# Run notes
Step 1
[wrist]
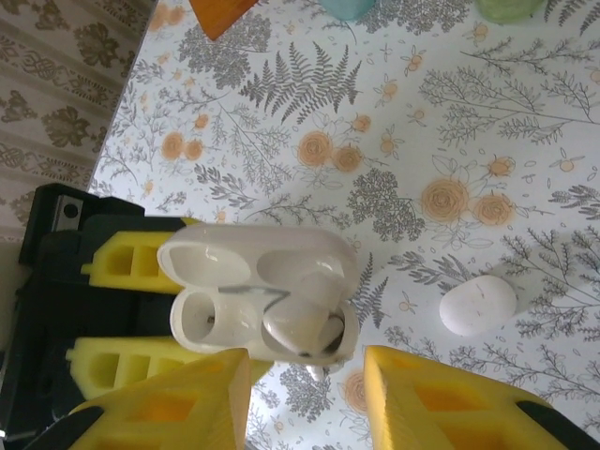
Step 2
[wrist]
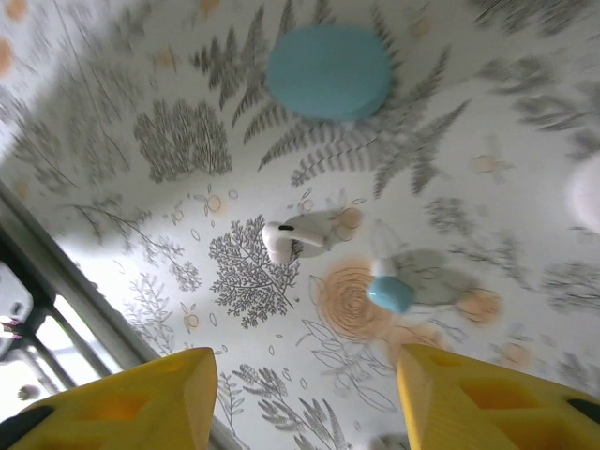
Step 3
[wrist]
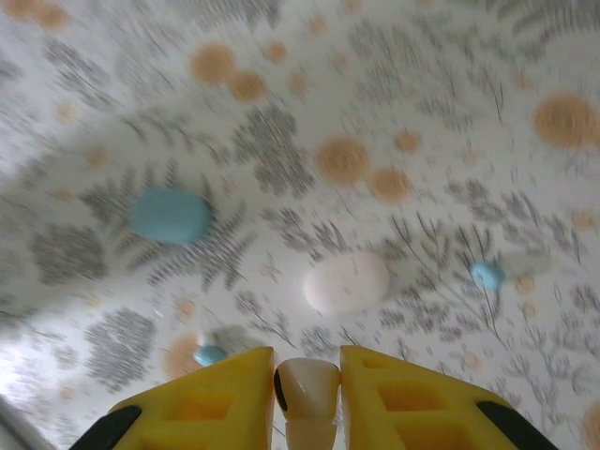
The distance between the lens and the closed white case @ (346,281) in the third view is 25 centimeters.
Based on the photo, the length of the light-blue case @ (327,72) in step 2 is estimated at 6 centimeters.
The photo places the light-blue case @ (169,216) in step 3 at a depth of 27 centimeters.
